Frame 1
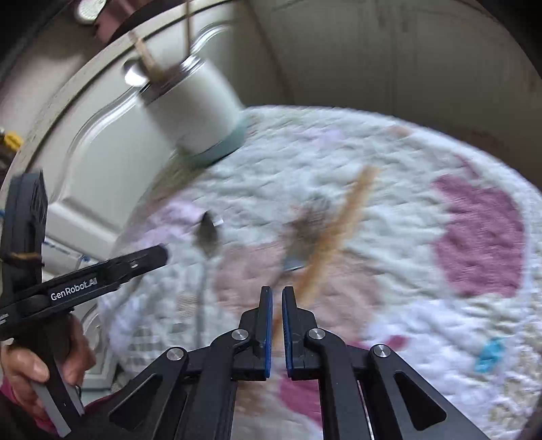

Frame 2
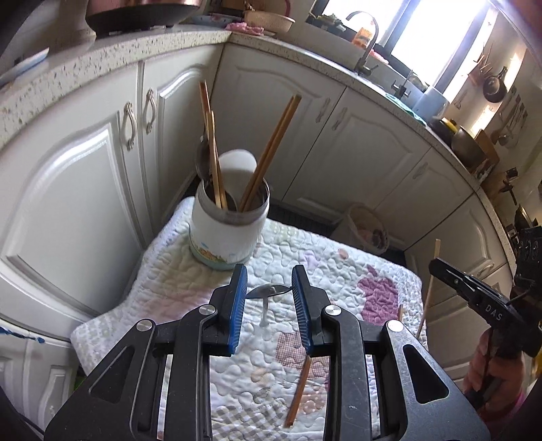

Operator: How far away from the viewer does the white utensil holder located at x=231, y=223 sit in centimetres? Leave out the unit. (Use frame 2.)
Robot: 22.5
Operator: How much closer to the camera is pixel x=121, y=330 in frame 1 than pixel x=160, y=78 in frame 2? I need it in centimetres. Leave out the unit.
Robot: 11.3
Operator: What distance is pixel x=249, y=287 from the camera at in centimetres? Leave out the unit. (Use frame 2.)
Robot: 30.2
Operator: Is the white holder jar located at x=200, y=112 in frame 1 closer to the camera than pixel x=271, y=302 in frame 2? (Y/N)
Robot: Y.
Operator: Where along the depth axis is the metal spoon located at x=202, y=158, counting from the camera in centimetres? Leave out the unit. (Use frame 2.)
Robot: 21.2
